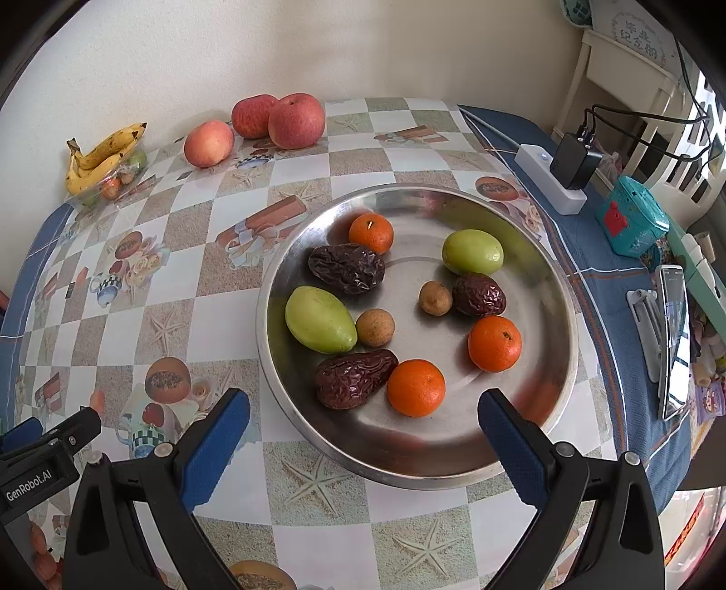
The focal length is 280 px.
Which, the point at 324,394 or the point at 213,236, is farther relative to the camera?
the point at 213,236

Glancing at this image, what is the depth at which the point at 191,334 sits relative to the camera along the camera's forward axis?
196mm

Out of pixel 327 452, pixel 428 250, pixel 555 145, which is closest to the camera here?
pixel 327 452

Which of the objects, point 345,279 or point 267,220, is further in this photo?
point 267,220

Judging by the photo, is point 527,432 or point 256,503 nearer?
point 527,432

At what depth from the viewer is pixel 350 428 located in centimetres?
15.9

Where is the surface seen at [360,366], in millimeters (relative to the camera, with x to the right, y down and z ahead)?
(-1, 32, 161)

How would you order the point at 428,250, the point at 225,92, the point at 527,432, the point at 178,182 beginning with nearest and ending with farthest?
the point at 527,432 → the point at 428,250 → the point at 178,182 → the point at 225,92

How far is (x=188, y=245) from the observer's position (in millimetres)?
236

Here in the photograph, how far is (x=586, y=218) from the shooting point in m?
0.258

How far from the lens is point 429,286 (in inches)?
7.45

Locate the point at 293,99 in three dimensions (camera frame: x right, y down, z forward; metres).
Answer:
(-0.083, -0.259, 0.260)

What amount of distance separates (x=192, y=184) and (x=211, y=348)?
0.228 metres

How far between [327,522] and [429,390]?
0.352 ft

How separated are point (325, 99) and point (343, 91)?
34 millimetres

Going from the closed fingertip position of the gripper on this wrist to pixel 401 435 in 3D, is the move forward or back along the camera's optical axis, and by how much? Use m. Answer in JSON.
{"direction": "forward", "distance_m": 0.034}

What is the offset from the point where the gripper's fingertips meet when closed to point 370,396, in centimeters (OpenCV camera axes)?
(0.4, 1.9, 4.7)

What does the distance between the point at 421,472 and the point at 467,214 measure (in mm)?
202

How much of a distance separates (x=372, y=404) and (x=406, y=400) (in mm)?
29

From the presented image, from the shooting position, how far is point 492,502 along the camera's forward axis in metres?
0.139

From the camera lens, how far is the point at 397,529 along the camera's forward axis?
0.135 m

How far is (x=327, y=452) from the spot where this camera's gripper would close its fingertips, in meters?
0.042

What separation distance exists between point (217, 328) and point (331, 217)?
12.6cm

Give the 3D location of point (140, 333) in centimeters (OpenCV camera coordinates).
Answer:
(-20.2, 2.0, 19.6)

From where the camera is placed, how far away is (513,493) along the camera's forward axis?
141mm

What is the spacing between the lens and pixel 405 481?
125 millimetres

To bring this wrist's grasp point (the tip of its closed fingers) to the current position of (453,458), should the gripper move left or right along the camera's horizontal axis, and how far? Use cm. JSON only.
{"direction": "right", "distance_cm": 5.3}
